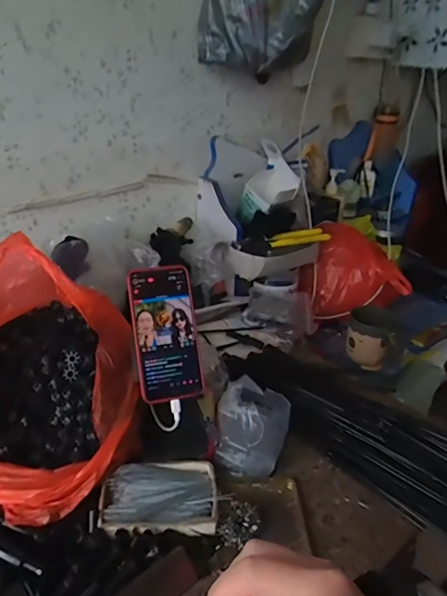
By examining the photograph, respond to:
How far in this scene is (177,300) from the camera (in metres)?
0.58

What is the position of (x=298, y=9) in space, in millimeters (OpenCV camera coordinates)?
(122, -470, 753)

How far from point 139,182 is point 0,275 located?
1.322 feet

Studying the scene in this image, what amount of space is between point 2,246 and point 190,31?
21.05 inches

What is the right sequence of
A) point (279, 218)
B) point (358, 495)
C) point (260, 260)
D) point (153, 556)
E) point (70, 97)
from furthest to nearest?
point (279, 218), point (260, 260), point (70, 97), point (358, 495), point (153, 556)

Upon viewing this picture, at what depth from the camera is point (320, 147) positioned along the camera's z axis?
3.747 feet

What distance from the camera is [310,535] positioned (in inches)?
20.36

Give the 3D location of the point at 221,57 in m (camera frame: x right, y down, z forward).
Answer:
(-0.003, -0.415, 0.798)

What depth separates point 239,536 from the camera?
1.644 ft

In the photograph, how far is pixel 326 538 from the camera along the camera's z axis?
515mm

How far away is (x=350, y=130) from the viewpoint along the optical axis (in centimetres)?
121.2

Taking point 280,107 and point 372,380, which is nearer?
point 372,380

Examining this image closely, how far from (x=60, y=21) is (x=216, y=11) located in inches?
10.08

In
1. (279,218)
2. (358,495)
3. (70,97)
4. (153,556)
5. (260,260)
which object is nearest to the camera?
(153,556)

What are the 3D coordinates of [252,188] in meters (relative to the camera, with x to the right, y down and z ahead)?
(0.063, -0.240, 1.009)

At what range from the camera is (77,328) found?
24.45 inches

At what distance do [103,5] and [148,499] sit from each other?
0.72 m

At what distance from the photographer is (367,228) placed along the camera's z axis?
1.18 m

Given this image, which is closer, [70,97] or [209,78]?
[70,97]

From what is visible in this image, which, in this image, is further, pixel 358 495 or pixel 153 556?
pixel 358 495

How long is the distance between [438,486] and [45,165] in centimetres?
73.1

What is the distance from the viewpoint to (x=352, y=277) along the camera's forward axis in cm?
96.5

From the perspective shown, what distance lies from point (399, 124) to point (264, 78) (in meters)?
0.40
